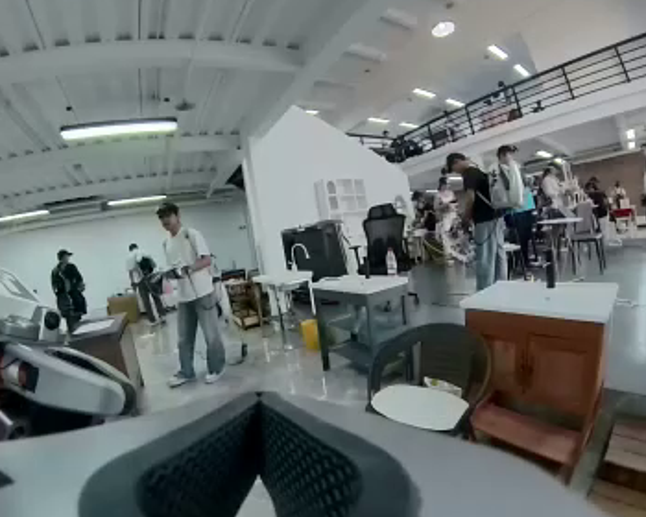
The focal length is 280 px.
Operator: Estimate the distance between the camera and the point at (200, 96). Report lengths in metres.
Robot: 2.61 m
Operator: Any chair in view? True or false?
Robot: True
